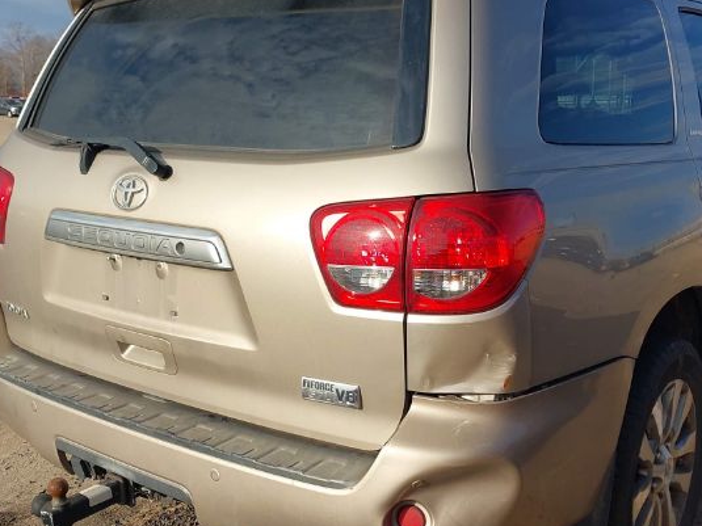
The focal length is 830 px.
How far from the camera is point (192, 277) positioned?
7.46ft

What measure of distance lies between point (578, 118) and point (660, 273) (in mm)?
542

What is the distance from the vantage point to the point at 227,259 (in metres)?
2.17

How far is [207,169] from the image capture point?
2.26 meters

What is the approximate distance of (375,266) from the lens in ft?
6.53

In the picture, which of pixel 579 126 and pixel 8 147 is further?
pixel 8 147

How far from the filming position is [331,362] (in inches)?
81.4

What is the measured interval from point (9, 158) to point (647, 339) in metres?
2.23

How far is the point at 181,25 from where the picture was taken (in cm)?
264

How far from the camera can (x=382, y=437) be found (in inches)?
80.6

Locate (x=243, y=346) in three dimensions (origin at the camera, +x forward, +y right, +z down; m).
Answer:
(2.21, -0.28, 0.22)

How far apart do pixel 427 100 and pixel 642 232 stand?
842 mm

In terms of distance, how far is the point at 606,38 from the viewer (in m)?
2.70

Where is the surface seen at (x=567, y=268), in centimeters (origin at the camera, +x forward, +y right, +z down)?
(213, 56, 1)

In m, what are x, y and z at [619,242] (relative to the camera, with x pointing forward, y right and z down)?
(2.35, 0.76, -0.06)

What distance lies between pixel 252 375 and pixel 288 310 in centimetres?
24

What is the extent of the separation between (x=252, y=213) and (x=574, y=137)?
944 millimetres

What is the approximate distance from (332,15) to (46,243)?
3.79ft

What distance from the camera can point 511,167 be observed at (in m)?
2.07

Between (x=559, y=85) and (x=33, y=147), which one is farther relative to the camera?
(x=33, y=147)

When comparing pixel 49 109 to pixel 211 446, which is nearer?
pixel 211 446
